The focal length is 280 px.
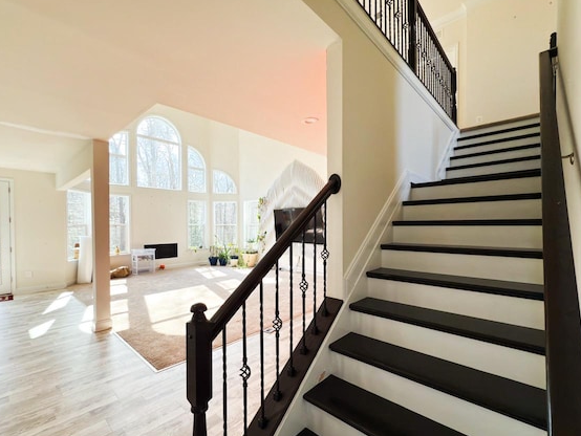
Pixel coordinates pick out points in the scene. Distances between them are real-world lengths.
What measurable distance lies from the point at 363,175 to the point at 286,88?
3.35 feet

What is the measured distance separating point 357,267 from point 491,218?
1.11 metres

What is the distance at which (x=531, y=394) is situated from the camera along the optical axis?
1167mm

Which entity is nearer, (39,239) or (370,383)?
(370,383)

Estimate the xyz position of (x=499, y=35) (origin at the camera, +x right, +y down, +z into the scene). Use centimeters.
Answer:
(351, -308, 508)

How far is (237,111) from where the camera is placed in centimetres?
276

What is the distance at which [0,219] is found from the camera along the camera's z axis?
503 cm

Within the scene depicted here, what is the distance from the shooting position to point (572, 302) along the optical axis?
0.70m

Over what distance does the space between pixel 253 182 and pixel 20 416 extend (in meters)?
7.91

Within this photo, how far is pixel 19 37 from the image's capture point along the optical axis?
157 cm

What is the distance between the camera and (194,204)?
9.27 meters

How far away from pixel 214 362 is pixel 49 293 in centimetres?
471

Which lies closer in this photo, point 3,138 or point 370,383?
point 370,383

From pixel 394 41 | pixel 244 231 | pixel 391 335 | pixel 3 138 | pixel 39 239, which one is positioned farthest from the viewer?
pixel 244 231

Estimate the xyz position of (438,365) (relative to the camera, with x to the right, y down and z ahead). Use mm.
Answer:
(726, 729, 1391)

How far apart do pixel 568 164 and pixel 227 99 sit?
229 cm

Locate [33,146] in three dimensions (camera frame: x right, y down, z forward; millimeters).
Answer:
(-3638, -1010, 3743)

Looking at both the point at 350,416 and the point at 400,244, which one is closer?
the point at 350,416

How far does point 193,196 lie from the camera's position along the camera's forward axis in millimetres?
9183

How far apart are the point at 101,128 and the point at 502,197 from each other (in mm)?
3869

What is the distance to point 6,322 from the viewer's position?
365cm

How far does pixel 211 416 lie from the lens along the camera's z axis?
6.53 feet

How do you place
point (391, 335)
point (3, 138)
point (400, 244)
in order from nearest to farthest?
point (391, 335) → point (400, 244) → point (3, 138)
